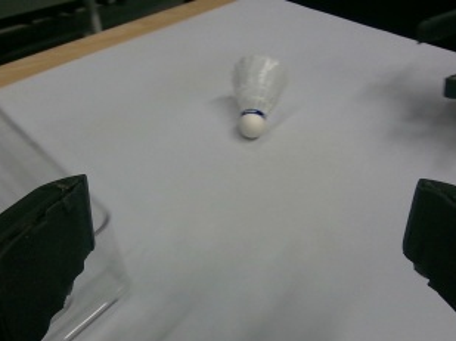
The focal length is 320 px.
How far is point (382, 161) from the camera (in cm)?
31.2
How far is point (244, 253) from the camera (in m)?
0.24
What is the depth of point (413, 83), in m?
0.42
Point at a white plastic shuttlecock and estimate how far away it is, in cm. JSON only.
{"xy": [260, 76], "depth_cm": 32.4}
